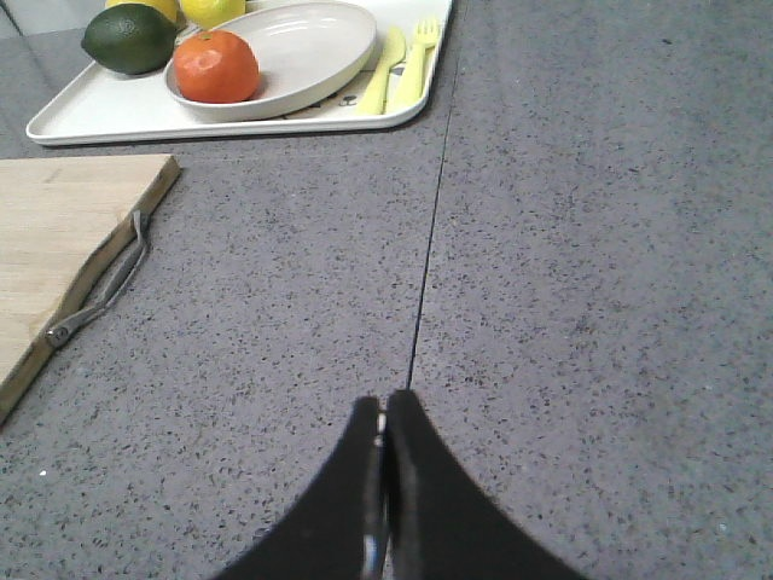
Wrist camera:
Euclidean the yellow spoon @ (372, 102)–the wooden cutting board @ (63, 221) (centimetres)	24.9
